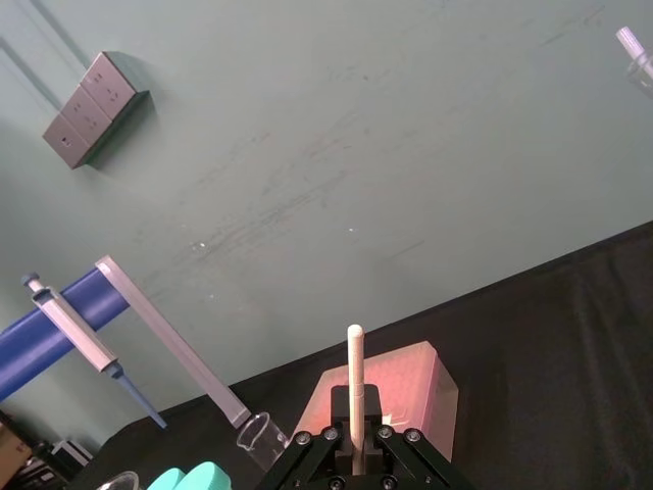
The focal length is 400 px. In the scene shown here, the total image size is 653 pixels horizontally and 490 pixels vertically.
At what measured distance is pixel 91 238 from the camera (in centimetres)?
98.5

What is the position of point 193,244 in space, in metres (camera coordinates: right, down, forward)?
(-0.308, -0.016, 0.901)

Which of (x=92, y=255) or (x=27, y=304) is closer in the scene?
(x=92, y=255)

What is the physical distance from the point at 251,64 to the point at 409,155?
1.011ft

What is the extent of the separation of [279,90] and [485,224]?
0.421 meters

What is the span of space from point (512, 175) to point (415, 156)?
15.6 centimetres

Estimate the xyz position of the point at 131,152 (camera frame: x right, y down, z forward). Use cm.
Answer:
(-41.4, -20.5, 82.9)

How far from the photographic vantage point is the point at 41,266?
109.8cm

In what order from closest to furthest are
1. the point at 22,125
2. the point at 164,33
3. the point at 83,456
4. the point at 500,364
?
the point at 500,364, the point at 164,33, the point at 22,125, the point at 83,456

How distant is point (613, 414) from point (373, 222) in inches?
21.17

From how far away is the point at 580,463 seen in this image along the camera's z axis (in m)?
0.230

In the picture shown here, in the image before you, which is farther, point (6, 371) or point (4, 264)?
point (4, 264)

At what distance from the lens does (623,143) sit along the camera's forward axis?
0.573 meters

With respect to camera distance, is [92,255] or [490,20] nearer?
[490,20]

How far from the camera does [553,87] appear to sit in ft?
1.860

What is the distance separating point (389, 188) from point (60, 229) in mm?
836

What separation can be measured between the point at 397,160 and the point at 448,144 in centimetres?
8.7

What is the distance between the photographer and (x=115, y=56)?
718mm

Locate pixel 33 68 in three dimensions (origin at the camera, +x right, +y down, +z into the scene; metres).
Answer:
(-0.592, -0.364, 0.793)

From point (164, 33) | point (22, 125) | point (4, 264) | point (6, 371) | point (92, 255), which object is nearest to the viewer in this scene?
point (6, 371)

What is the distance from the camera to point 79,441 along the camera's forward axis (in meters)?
1.564

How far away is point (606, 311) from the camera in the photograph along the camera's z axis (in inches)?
12.16

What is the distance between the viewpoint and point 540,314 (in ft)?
1.154
